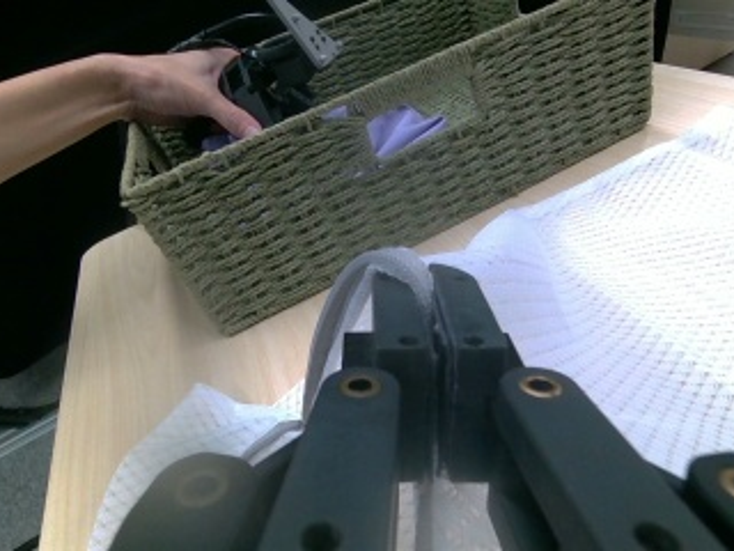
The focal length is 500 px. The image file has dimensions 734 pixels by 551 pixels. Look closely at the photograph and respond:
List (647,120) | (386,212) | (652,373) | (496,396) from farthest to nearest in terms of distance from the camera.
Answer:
(647,120) > (386,212) > (652,373) > (496,396)

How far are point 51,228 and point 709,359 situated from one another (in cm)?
123.5

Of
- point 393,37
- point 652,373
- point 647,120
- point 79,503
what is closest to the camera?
point 652,373

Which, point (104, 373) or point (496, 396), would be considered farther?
point (104, 373)

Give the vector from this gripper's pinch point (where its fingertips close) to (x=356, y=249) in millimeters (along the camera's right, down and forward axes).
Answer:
(-18, -25, 245)

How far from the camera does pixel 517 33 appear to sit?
0.32m

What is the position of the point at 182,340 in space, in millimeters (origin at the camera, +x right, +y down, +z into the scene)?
(-135, 48, 368)

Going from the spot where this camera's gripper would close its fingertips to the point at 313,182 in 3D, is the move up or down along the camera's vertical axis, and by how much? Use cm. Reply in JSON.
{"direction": "up", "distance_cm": 6.7}

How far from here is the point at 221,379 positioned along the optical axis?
1.069ft

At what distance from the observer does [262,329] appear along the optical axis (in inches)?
13.82

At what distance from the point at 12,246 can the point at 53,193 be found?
0.528 ft

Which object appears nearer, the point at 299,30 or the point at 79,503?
the point at 79,503

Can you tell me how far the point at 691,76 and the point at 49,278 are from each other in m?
1.28

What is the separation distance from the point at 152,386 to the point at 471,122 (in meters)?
0.28

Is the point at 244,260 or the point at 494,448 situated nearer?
the point at 494,448

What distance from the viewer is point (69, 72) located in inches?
14.85

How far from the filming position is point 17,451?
54.05 inches

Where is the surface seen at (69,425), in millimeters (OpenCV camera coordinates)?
(-198, 101, 335)

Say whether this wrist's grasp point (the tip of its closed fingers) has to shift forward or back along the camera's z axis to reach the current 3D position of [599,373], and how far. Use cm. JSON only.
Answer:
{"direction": "forward", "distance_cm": 13.2}

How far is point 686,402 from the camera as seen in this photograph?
0.22m

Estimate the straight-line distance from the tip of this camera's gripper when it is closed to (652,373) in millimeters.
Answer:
181

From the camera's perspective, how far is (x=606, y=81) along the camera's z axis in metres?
0.36

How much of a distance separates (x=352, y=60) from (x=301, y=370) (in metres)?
0.37

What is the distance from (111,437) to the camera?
316mm

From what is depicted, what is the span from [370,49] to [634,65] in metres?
0.28

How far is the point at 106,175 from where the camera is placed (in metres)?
1.08

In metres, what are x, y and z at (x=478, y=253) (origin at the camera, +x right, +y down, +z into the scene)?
(0.073, -0.014, 0.328)
